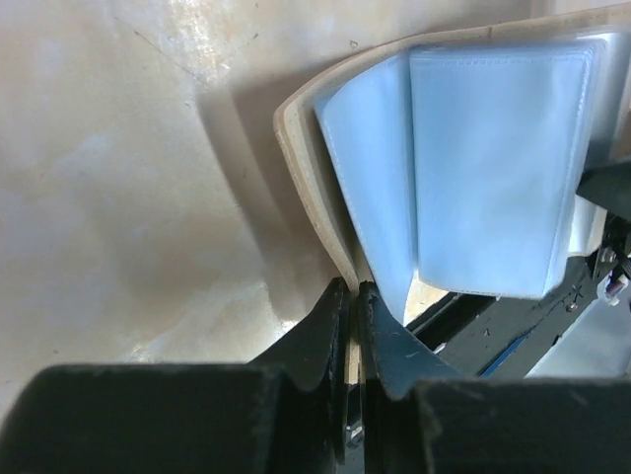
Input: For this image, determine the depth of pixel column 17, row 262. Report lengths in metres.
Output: 0.101
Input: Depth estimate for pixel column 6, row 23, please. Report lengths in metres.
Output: 0.085
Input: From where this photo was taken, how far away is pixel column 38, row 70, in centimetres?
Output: 9.1
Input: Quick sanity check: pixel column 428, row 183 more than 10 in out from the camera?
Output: No
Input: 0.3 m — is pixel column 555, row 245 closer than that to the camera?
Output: Yes
